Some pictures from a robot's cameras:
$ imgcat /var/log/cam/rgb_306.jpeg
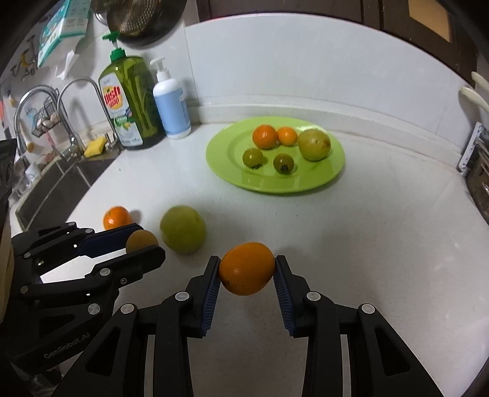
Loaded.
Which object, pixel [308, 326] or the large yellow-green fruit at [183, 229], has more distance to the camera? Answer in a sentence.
Of the pair pixel [308, 326] and the large yellow-green fruit at [183, 229], the one farther out is the large yellow-green fruit at [183, 229].
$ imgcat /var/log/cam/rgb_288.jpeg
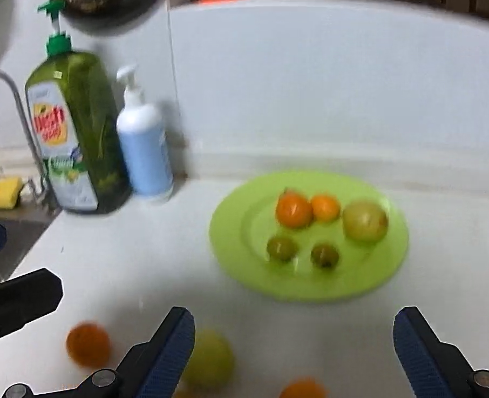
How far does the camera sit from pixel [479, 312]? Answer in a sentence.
Pixel [479, 312] lies at roughly 252 millimeters from the camera.
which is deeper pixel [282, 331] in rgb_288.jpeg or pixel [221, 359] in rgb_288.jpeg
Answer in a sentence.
Ranking pixel [282, 331] in rgb_288.jpeg and pixel [221, 359] in rgb_288.jpeg by depth, the farther comes out as pixel [282, 331] in rgb_288.jpeg.
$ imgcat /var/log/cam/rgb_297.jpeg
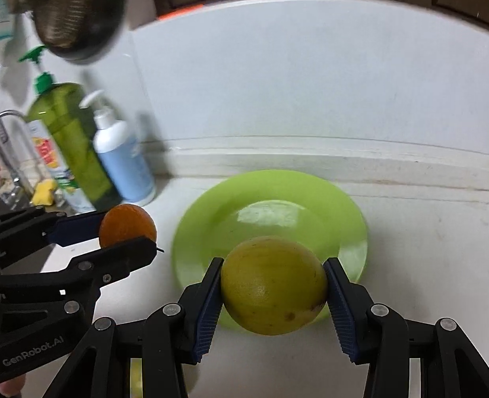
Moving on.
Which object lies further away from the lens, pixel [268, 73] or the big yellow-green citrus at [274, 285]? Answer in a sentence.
Between pixel [268, 73] and the big yellow-green citrus at [274, 285], the greater distance from the camera belongs to pixel [268, 73].
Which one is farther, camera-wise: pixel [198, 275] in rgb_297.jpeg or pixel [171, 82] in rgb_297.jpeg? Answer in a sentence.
Of pixel [198, 275] in rgb_297.jpeg and pixel [171, 82] in rgb_297.jpeg, the more remote from the camera is pixel [171, 82] in rgb_297.jpeg.
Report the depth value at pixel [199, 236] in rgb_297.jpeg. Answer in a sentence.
Looking through the camera, pixel [199, 236] in rgb_297.jpeg is about 287 millimeters away.
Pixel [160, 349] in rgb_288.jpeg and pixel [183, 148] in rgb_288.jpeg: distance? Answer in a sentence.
A string stretched from pixel [160, 349] in rgb_288.jpeg to pixel [183, 148] in rgb_288.jpeg would measure 422 millimeters.
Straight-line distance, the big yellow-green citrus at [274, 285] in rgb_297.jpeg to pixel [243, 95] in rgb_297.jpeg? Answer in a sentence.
A straight line from the big yellow-green citrus at [274, 285] in rgb_297.jpeg to pixel [243, 95] in rgb_297.jpeg would be 265 millimeters long.
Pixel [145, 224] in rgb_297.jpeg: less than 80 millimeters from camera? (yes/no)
No.
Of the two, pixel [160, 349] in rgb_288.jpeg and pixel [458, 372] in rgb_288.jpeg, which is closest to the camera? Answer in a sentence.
Looking at pixel [160, 349] in rgb_288.jpeg and pixel [458, 372] in rgb_288.jpeg, what sits nearer the lens is pixel [458, 372] in rgb_288.jpeg.
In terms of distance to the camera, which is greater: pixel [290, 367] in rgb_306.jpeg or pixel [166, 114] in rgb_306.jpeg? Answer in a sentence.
Of pixel [290, 367] in rgb_306.jpeg and pixel [166, 114] in rgb_306.jpeg, the more remote from the camera is pixel [166, 114] in rgb_306.jpeg.
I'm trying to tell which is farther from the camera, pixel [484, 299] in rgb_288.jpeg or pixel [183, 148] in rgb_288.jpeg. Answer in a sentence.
Comparing pixel [484, 299] in rgb_288.jpeg with pixel [183, 148] in rgb_288.jpeg, the object at greater depth is pixel [183, 148] in rgb_288.jpeg.
